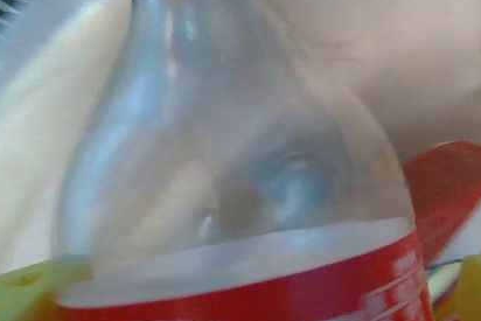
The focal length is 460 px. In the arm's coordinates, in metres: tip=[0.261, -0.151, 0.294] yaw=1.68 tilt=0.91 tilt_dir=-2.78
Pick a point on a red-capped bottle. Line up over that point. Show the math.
Red-capped bottle: pixel (235, 213)
Where the gripper would land: (275, 279)
Error right in the picture ~ 0.003 m
Error up in the picture ~ 0.008 m
Picture right, in the arm's axes = (cos(yaw), sin(yaw)) = (cos(1.68), sin(1.68)) = (-0.109, 0.994)
Picture up, in the arm's axes = (-sin(yaw), cos(yaw)) = (-0.994, -0.109)
Move = error right * picture right + error up * picture up = 0.003 * (-0.109, 0.994) + 0.008 * (-0.994, -0.109) = (-0.008, 0.002) m
Goal = tip + move = (0.261, -0.151) + (-0.008, 0.002) = (0.253, -0.149) m
Length of the move = sqrt((-0.008)**2 + 0.002**2) = 0.008 m
Lined up already (within 0.02 m)? 0.008 < 0.02, so yes
